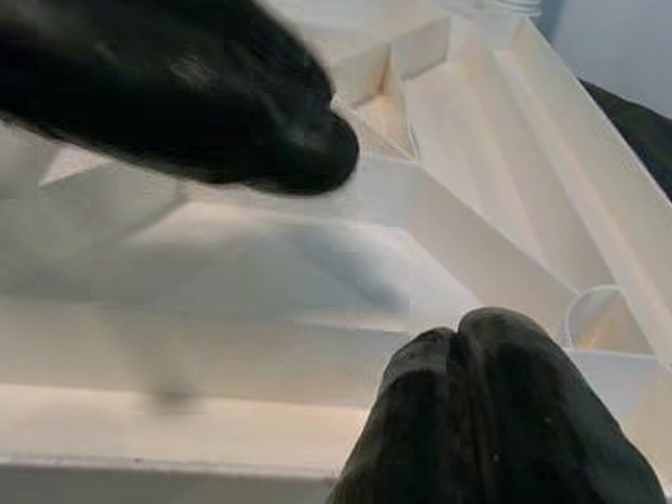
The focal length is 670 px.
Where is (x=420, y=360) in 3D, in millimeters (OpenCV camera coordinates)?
(10, 13, 79)

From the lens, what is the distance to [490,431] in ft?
0.21

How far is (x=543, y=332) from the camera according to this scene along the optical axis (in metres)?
0.08

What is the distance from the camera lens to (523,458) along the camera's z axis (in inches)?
2.40

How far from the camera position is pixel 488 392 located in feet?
0.22

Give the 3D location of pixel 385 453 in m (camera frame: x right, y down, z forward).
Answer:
(0.005, 0.019, 0.063)

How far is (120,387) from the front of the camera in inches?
6.40

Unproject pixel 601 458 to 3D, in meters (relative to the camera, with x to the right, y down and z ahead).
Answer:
(0.025, 0.019, 0.059)

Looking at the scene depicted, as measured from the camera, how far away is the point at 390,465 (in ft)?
0.20

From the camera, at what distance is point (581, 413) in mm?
64

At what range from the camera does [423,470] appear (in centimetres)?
6.2

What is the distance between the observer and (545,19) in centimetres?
63.8
